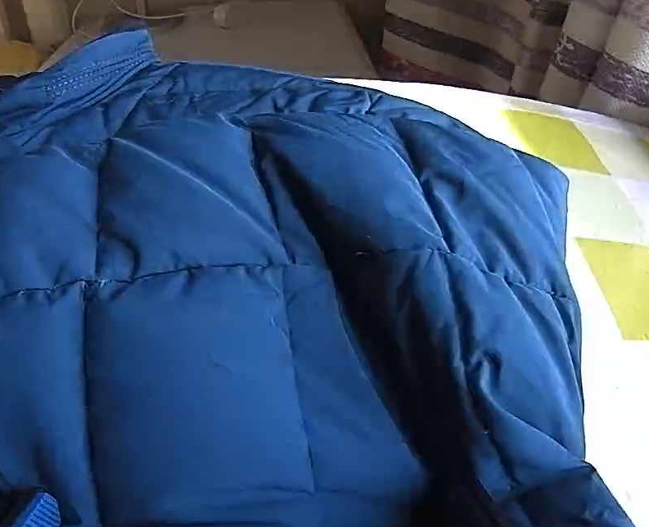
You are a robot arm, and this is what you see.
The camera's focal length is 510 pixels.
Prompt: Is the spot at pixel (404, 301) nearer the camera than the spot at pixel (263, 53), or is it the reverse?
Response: The spot at pixel (404, 301).

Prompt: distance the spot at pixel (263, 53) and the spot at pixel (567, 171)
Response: 53.3 centimeters.

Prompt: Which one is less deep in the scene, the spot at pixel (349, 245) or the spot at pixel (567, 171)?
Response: The spot at pixel (349, 245).

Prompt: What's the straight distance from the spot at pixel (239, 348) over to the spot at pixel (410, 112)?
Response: 13.9 centimeters.

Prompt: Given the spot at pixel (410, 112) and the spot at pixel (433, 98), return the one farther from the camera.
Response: The spot at pixel (433, 98).

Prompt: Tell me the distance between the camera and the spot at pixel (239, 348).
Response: 11.0 centimeters.

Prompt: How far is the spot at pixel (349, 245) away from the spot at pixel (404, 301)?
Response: 2.1 centimeters.

